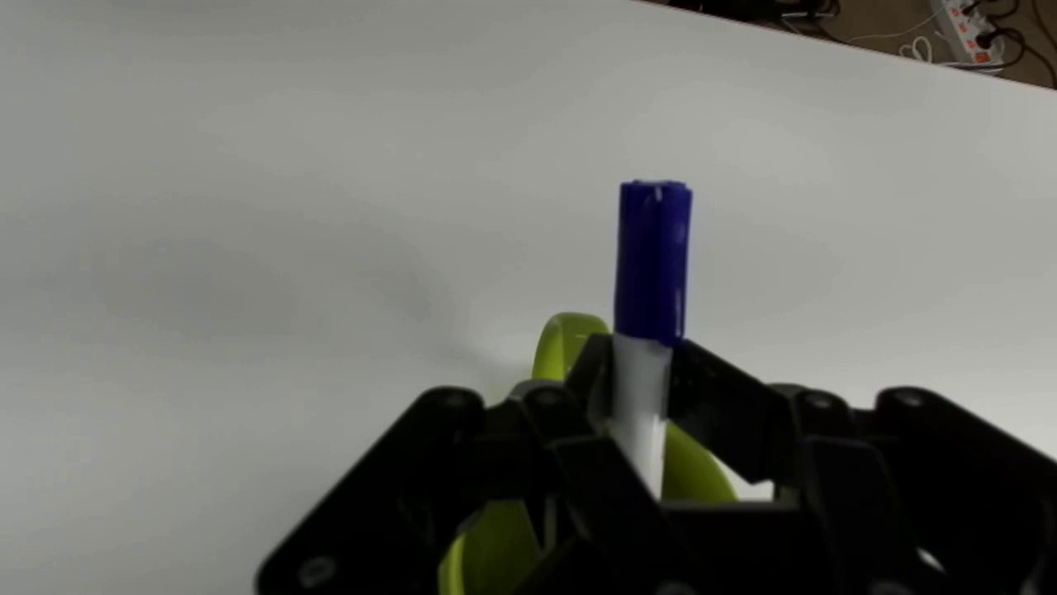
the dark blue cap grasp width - 1.7 cm
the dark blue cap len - 3.9 cm
